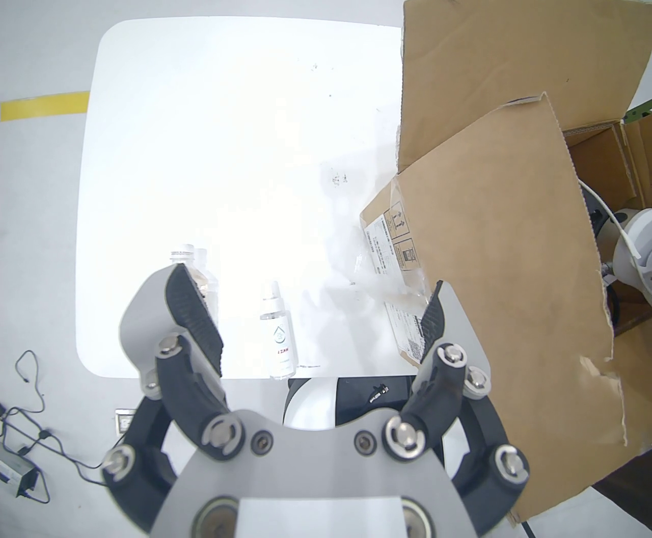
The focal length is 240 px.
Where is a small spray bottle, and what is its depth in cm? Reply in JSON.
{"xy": [279, 355], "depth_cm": 33.6}
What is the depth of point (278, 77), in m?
0.384
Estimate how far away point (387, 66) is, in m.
0.397
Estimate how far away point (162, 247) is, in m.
0.369
